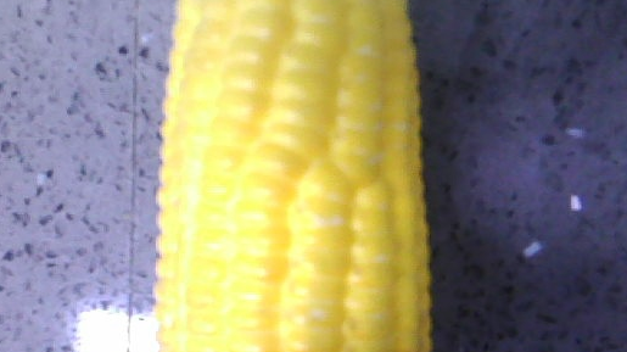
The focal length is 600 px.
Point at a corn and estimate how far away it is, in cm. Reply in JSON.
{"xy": [294, 322], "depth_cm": 8.9}
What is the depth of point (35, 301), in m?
0.148
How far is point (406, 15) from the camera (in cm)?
10.1
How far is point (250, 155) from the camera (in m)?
0.090
